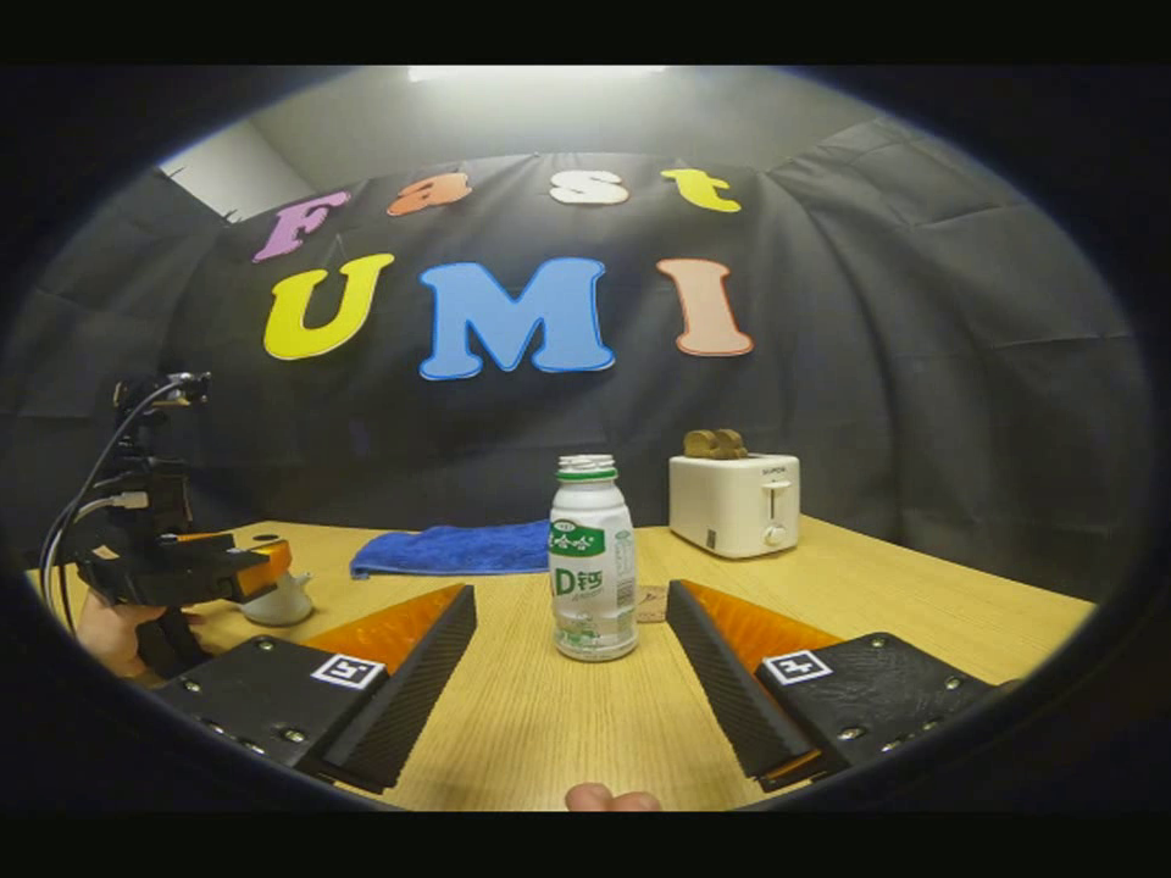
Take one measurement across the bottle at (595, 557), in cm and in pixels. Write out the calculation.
Actual size ~ 5.9 cm
Endpoints: (548, 560), (635, 555)
Apparent size = sqrt((635 - 548)**2 + (560 - 555)**2) = 87 px
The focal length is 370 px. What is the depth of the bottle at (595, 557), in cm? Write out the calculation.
Distance = focal length * actual size / apparent size = 370 * 5.9 / 87 = 25.1 cm
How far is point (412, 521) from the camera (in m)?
0.680
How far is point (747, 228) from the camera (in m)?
0.567
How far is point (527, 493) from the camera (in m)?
0.663
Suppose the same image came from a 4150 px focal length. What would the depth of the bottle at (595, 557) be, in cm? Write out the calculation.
Distance = focal length * actual size / apparent size = 4150 * 5.9 / 87 = 281.4 cm
